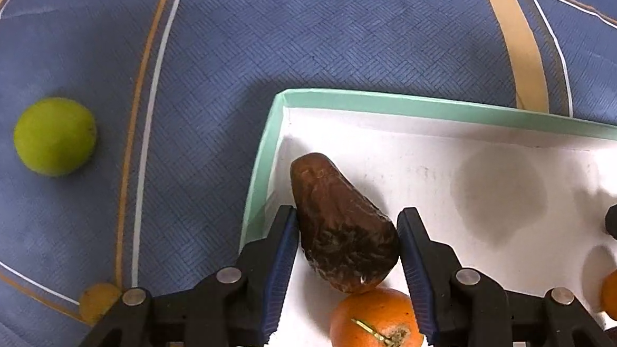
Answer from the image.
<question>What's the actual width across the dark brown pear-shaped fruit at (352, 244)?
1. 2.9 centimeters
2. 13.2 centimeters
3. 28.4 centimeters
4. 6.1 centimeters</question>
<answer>1. 2.9 centimeters</answer>
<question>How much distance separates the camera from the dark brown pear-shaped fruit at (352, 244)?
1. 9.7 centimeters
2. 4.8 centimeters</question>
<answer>1. 9.7 centimeters</answer>
